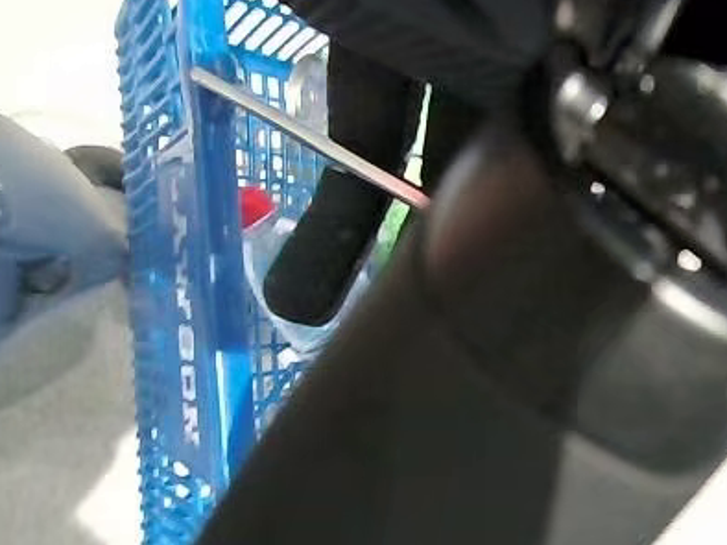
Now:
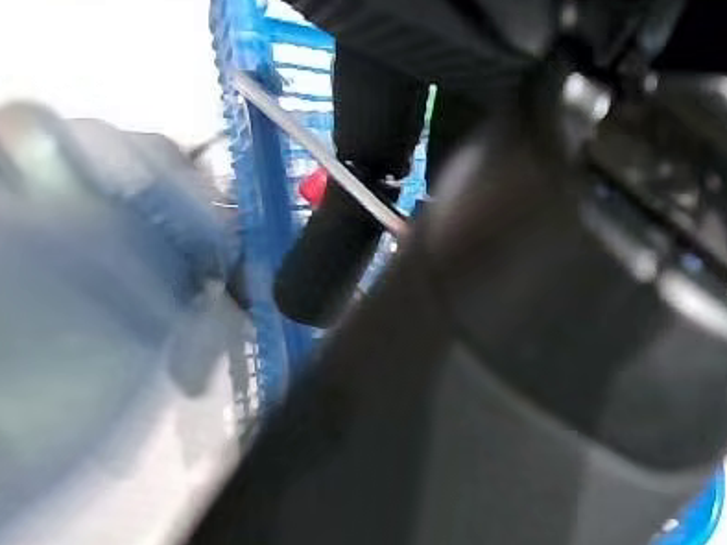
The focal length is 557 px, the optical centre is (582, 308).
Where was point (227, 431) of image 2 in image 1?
hidden
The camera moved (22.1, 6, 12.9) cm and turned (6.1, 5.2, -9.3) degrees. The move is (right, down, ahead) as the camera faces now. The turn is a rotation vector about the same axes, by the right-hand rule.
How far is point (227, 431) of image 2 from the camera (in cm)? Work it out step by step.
Same point in image 1: hidden, so can't triangulate
Depth ≈ 51.5 cm
